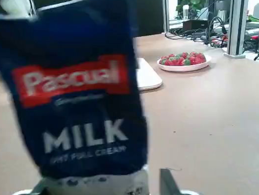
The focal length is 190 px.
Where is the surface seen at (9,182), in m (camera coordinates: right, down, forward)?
(-0.170, 0.120, 0.259)

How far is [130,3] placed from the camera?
79 mm

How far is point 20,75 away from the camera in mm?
80

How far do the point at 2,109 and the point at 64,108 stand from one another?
1.809 feet

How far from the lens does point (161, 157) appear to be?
272 millimetres

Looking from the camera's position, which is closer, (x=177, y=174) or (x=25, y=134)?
(x=25, y=134)

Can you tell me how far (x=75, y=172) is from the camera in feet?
0.320

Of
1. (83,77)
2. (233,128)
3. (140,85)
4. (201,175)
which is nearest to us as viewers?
(83,77)

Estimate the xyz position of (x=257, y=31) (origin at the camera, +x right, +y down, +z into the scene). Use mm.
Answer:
(536, -276, 836)

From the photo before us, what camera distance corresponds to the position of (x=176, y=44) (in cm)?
114.3

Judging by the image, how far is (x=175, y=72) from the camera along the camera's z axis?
0.637m

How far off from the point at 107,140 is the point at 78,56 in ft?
0.140

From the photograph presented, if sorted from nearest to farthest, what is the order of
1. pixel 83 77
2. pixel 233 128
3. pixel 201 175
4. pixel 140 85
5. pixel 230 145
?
pixel 83 77
pixel 201 175
pixel 230 145
pixel 233 128
pixel 140 85

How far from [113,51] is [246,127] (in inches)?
12.15

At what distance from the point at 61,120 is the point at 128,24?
0.172 ft

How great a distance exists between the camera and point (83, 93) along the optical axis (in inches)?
3.44

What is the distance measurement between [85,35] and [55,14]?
1.4cm

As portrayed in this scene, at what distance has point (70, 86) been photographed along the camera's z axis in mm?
85

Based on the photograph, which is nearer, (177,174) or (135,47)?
(135,47)

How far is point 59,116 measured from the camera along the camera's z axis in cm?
8.8

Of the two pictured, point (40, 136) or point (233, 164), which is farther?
point (233, 164)

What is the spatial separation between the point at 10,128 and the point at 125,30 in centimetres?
43.0

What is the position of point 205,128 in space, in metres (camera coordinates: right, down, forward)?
(0.128, 0.052, 0.326)
